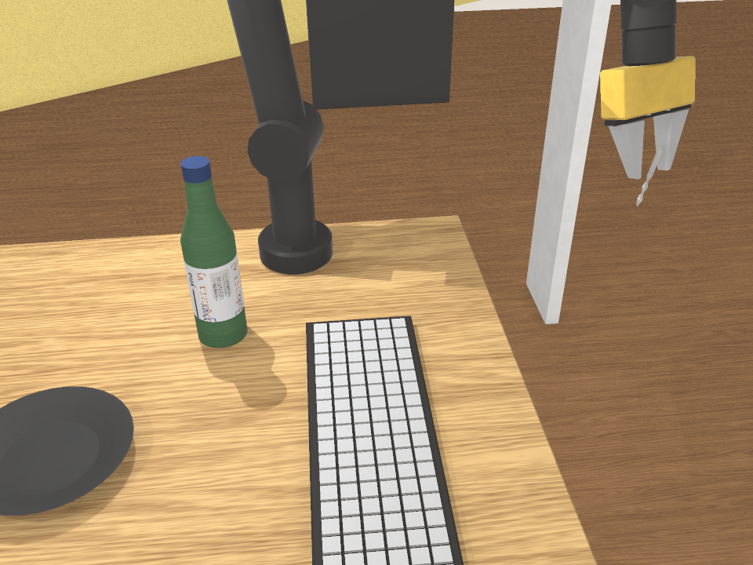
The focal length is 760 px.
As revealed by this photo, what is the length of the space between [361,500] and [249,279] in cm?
41.0

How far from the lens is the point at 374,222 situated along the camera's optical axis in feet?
3.746

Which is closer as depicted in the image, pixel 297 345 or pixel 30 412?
pixel 30 412

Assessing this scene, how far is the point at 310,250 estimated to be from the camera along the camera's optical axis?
39.99 inches

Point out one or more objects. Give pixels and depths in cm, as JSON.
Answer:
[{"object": "plate", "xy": [60, 446], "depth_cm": 77.5}, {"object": "bottle", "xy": [211, 260], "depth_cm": 83.5}]

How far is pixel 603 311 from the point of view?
96.40 inches

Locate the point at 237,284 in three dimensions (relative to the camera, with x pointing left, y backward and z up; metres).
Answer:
(0.162, -0.877, -0.002)

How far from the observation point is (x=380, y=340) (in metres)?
0.889

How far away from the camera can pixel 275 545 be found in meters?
0.682

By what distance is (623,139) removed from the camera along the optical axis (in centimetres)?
87.3

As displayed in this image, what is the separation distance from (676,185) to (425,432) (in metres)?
2.712

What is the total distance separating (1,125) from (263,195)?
1.558 meters

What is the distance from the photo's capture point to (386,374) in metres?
0.840

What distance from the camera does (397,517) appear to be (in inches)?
26.96

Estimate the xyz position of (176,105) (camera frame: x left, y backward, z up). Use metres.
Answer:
(1.029, -3.892, 0.912)

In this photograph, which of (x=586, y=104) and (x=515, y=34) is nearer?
(x=586, y=104)

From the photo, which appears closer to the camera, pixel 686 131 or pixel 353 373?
pixel 353 373
